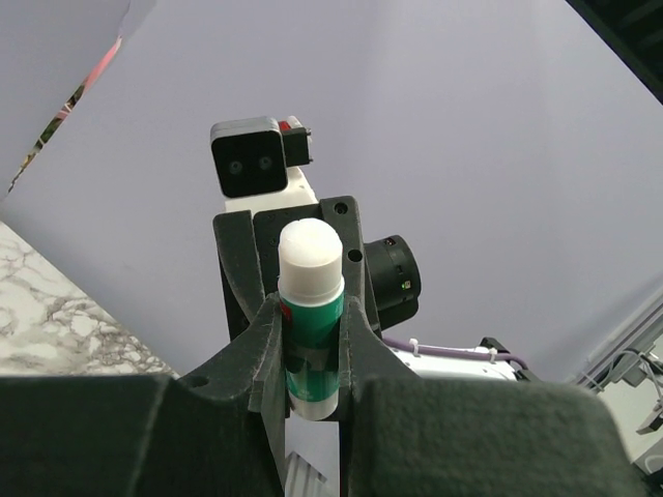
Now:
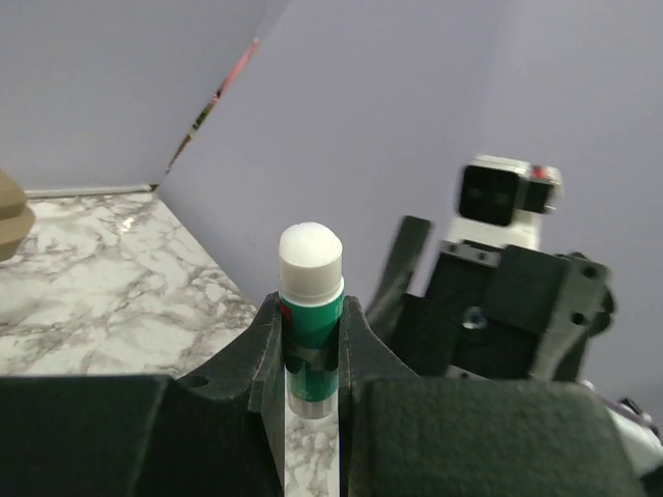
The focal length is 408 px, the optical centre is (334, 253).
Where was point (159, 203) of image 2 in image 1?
[1, 225]
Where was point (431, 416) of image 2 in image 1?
on the gripper
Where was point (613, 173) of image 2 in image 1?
[483, 172]
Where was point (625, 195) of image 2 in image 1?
[494, 191]
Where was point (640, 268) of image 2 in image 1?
[512, 256]
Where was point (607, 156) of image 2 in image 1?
[477, 157]
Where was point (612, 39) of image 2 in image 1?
[470, 55]
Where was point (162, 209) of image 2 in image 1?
[5, 232]
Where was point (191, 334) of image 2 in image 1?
hidden
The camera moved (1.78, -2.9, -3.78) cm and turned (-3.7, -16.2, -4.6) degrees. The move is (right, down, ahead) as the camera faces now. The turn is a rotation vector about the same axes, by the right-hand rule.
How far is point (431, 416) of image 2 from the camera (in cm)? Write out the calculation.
In image 1: it moves with the camera, so can't triangulate
Depth by eye ≈ 3.2 cm
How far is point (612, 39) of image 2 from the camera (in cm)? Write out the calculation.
In image 1: (470, 55)
Lens distortion: small
Without the rotation = (470, 55) rotated by (3.7, 16.2, 4.6) degrees = (646, 4)
Disparity in y = 4 − 39 = -35 px
Pixels from centre = 4 − 253 = -249 px
Depth = (focal length × move down − pixels from centre × move ahead) / disparity = (408 × (-2.9) − (-249) × (-3.78)) / (-35) = (-1183.2 − 941.22) / (-35) = -2124.42 / (-35) = 60.7 cm
